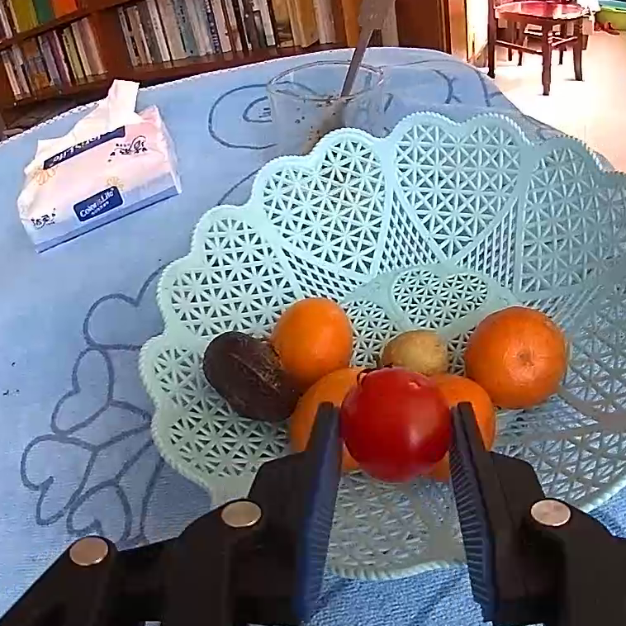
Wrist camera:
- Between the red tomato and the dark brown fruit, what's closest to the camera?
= red tomato
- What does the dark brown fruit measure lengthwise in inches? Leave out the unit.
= 1.6
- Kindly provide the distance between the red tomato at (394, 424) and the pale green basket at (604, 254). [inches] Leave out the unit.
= 5.5
